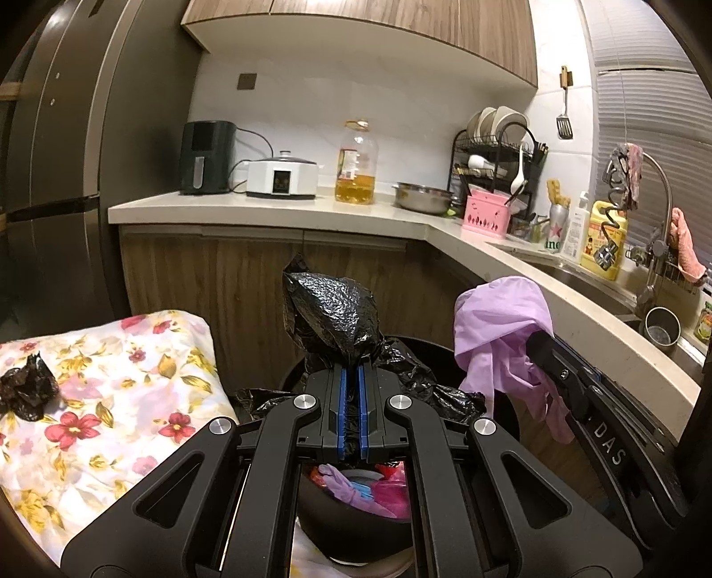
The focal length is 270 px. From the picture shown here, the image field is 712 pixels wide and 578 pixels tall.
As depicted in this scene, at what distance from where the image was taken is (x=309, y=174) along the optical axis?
3.057 ft

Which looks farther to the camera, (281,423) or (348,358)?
(348,358)

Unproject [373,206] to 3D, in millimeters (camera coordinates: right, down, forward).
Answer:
(78, -295, 1016)

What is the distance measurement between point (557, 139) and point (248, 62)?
1444 millimetres

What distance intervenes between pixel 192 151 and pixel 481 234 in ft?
3.549

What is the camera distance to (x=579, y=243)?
65.2 centimetres

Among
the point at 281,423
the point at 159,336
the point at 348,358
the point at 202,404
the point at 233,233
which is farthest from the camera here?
the point at 233,233

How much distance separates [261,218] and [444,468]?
0.712 m

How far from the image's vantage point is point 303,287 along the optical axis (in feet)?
0.366

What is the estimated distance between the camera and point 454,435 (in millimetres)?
70

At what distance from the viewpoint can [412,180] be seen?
1.269m

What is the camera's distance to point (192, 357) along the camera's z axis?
32.7 cm

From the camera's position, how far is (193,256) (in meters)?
0.694

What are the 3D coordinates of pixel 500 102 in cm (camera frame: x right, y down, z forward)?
(81.1, -99.1, 108.0)

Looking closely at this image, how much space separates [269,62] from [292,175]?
28.00 inches

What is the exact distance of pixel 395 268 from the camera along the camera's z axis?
0.807 m

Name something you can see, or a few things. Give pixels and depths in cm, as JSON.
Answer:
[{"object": "crumpled black plastic bag", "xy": [329, 311], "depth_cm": 10.7}, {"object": "flowered cloth", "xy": [133, 400], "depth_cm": 23.1}]

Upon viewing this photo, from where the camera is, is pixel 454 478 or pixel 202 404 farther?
pixel 202 404
